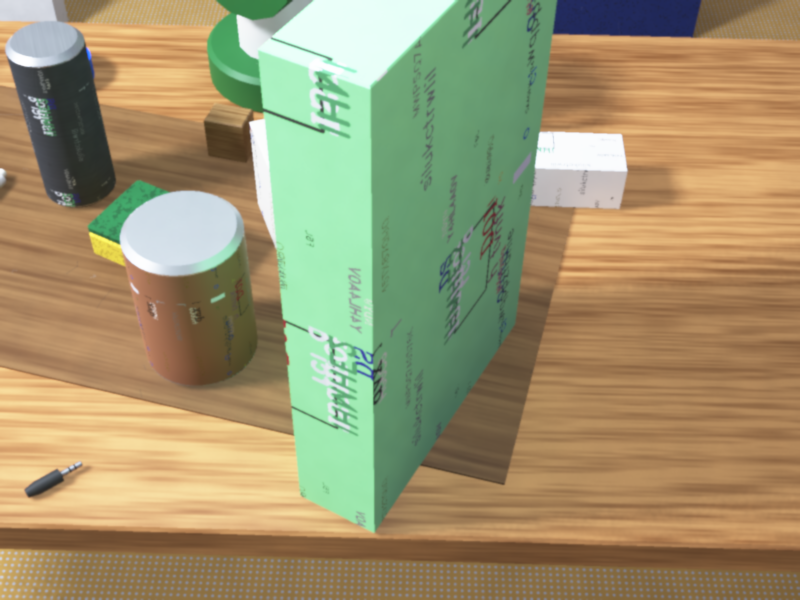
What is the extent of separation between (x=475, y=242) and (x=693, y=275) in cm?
25.5

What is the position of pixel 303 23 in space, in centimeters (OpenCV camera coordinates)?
(-3.9, -11.2, 45.1)

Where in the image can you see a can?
(62, 112)

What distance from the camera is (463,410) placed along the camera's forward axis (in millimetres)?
714

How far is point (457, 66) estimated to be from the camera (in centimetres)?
49.3

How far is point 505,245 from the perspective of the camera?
67.0cm

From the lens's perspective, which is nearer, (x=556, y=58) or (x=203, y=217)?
(x=203, y=217)

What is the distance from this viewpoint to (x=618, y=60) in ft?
3.241

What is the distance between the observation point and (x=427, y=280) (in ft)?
1.856

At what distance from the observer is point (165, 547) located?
2.188 feet

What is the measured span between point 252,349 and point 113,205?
6.49 inches

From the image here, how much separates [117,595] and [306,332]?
0.875 metres

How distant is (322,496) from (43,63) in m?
0.348

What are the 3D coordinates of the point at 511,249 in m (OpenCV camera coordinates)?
(0.069, -0.031, 0.686)

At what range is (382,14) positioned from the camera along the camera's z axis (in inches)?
17.98

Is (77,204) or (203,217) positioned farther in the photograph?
(77,204)

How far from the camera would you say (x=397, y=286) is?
530 mm

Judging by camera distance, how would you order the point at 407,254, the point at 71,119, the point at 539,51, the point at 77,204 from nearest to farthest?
the point at 407,254 < the point at 539,51 < the point at 71,119 < the point at 77,204
